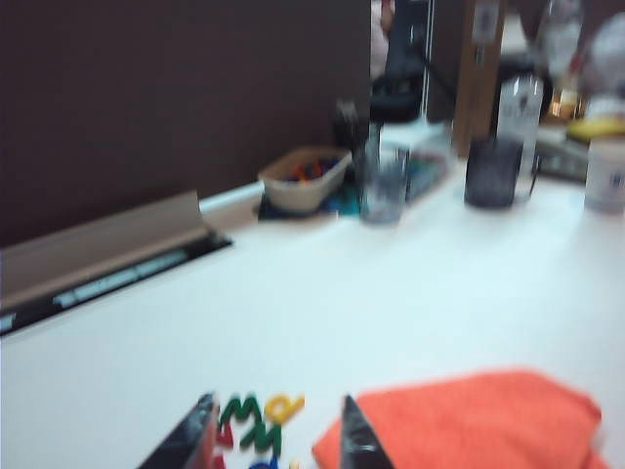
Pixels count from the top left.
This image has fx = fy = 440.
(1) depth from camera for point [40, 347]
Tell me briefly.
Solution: The distance between the lens and point [40, 347] is 44.1 centimetres.
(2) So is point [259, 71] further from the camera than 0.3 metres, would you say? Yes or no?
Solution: yes
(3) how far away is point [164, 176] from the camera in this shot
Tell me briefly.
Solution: The distance from the camera to point [164, 176] is 64.7 centimetres.
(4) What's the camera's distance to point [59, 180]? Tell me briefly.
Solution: In this image, the depth of point [59, 180] is roughly 55.4 centimetres.
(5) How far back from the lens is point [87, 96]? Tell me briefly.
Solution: From the lens, point [87, 96] is about 54.4 centimetres away.
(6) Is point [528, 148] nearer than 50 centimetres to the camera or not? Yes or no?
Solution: no
